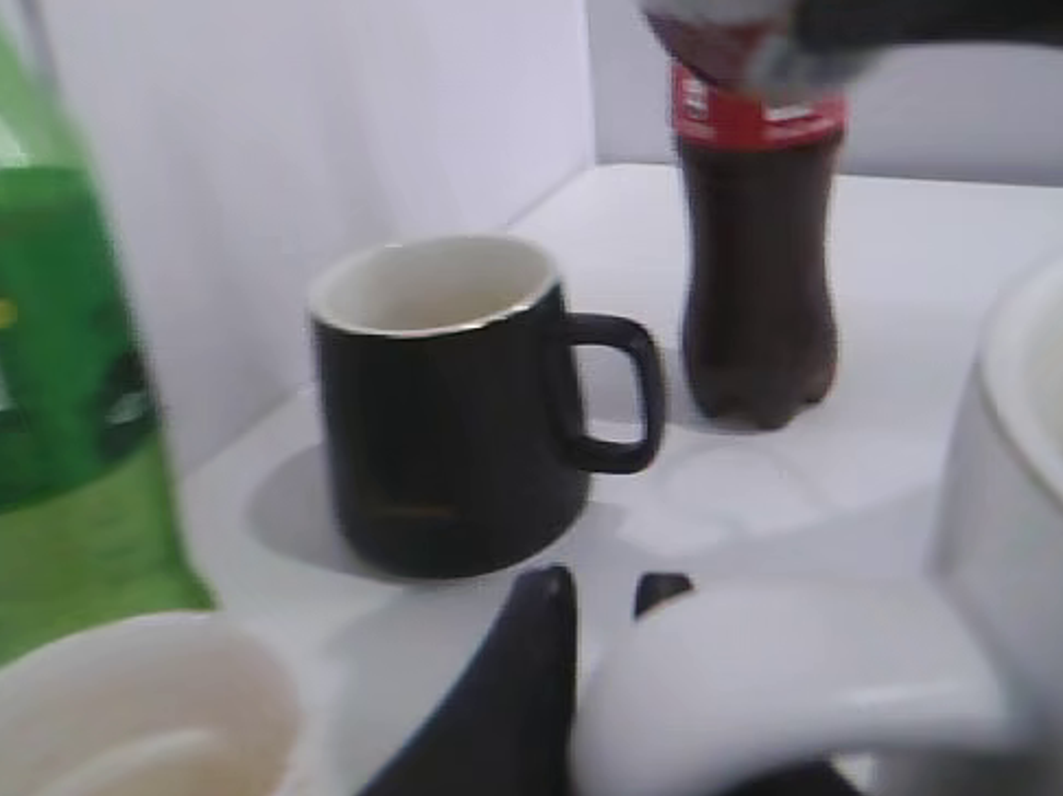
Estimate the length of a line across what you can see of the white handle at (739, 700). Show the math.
True size ≈ 2.9 cm
Endpoints: (576, 745), (972, 637)
Apparent size = sqrt((972 - 576)^2 + (745 - 637)^2) = 410 px
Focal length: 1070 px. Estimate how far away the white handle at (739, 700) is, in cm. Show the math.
Distance = focal length * true size / apparent size = 1070 * 2.9 / 410 = 7.6 cm
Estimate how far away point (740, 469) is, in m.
0.39
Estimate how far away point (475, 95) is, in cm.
56.9
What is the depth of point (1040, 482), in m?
0.07
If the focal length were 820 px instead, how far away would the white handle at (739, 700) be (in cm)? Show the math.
Distance = focal length * true size / apparent size = 820 * 2.9 / 410 = 5.8 cm
